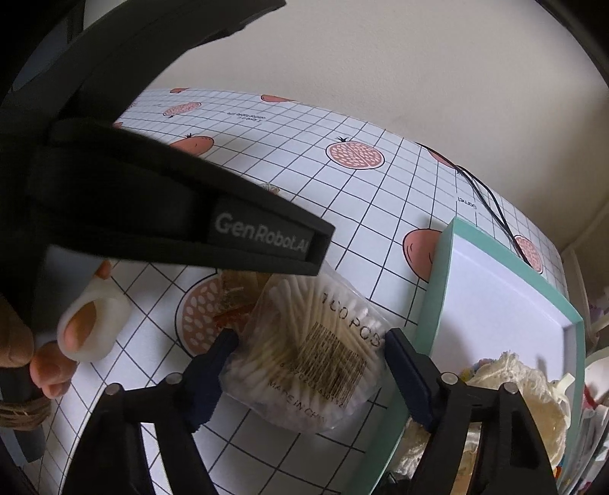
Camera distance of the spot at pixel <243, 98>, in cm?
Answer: Roughly 32.1 centimeters.
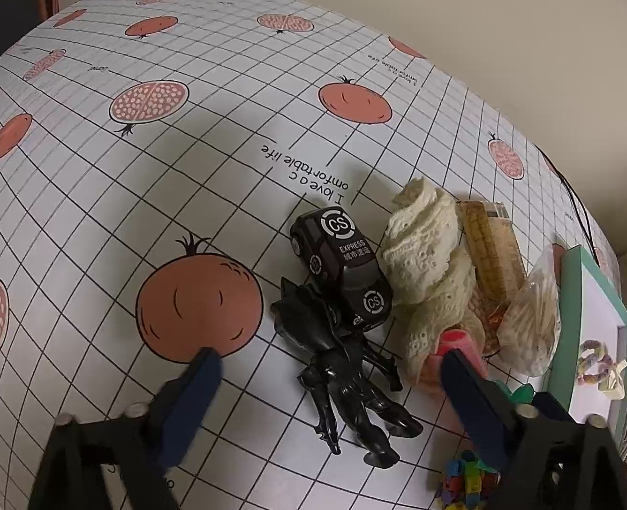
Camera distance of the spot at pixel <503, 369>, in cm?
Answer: Roughly 17.3 centimeters.
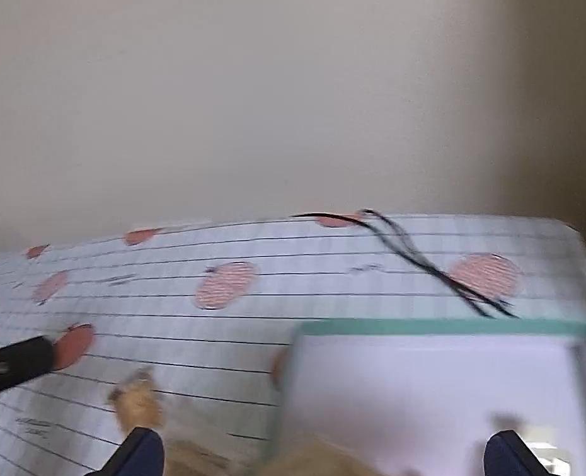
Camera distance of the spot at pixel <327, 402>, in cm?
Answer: Roughly 26.0 centimeters.
